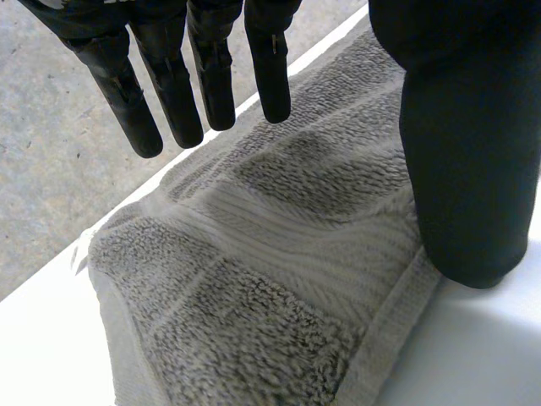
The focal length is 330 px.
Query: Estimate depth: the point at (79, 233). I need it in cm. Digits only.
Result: 54
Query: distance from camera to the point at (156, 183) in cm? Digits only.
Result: 55
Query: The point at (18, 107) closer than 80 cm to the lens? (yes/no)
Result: Yes.
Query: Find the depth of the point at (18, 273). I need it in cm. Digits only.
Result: 50
